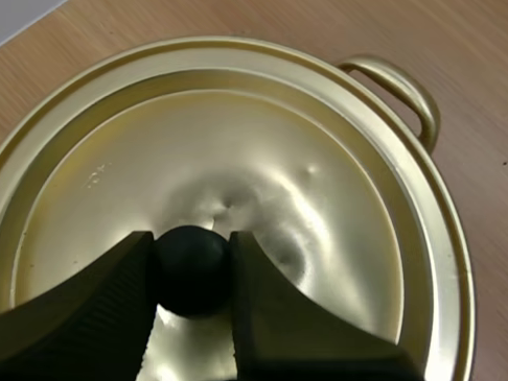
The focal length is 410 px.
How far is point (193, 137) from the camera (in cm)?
14.8
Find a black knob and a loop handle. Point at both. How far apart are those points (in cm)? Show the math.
Black knob: at (192, 269), depth ≈ 11.5 cm
Loop handle: at (407, 95), depth ≈ 14.5 cm
Difference across the image ≈ 9.1 cm
Depth difference = 14.5 - 11.5 = 3.0 cm
Straight-line distance = √(difference across the image² + depth difference²) = √(9.1² + 3.0²) = 9.6 cm
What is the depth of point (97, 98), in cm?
14.6
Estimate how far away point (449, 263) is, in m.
0.132
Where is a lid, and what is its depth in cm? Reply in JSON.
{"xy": [239, 141], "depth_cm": 14.7}
